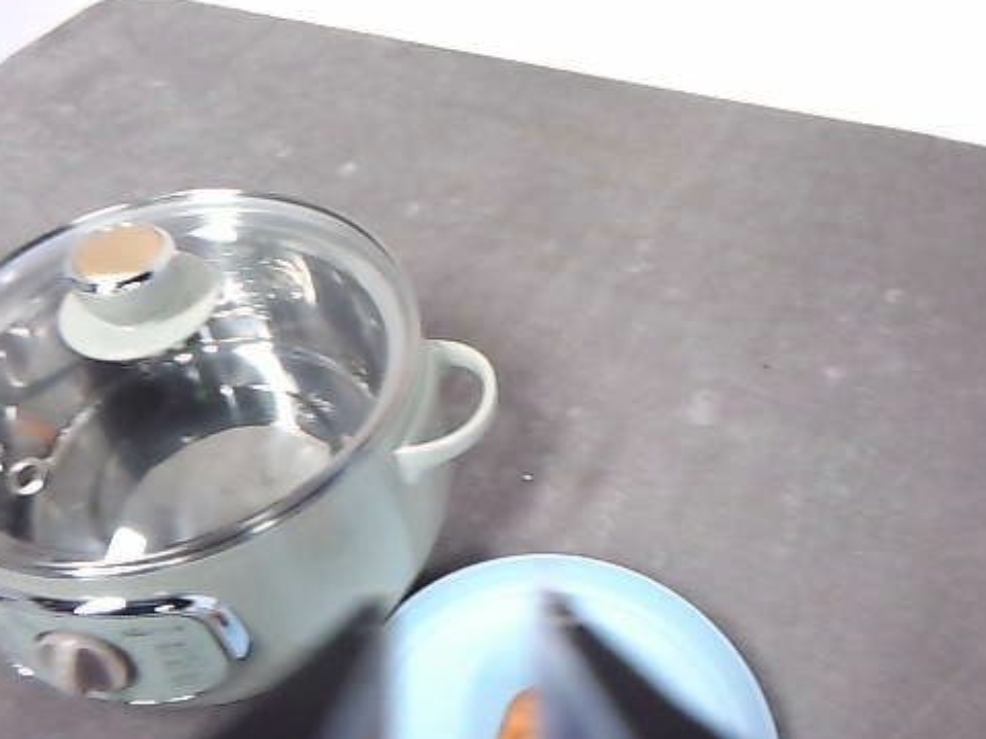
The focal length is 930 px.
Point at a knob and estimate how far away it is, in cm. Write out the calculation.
Location: (83, 663)
Endpoints: (38, 655), (131, 674)
Size in pixels = sqrt((131 - 38)**2 + (674 - 655)**2) = 95 px
Real size ~ 4.0 cm
Distance = focal length * real size / size in pixels = 930 * 4.0 / 95 = 39.2 cm
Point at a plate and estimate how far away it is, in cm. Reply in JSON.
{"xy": [458, 641], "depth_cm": 46.2}
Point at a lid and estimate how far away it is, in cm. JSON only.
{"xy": [159, 375], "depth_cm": 53.0}
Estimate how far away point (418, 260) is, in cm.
67.1
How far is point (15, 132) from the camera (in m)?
0.83
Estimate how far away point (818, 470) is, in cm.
52.0
